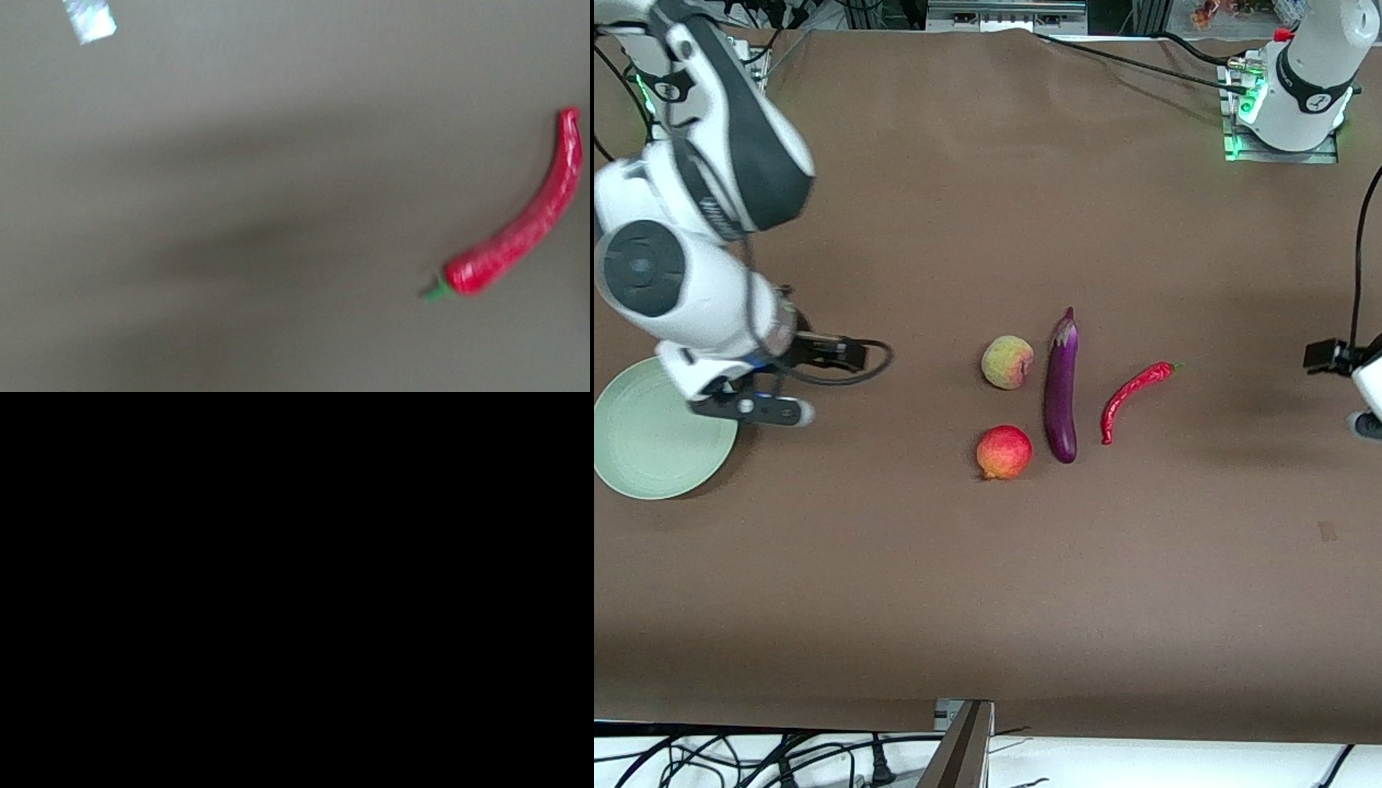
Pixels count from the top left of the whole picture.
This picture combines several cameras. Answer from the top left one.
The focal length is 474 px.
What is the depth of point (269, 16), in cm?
31.6
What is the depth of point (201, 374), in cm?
41.1
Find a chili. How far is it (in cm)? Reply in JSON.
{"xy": [519, 228], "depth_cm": 36.2}
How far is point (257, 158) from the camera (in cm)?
34.9
